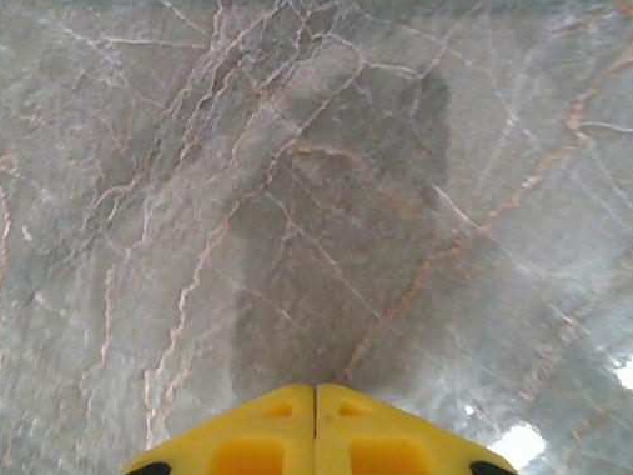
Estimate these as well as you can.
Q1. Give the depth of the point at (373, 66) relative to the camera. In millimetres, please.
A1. Roughly 88 mm.

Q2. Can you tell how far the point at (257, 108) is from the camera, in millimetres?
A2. Roughly 91 mm.

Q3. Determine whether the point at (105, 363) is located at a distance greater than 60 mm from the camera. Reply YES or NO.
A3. YES.

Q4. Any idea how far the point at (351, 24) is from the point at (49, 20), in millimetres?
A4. Roughly 58 mm.

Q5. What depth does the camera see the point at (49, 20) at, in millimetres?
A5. Roughly 92 mm.

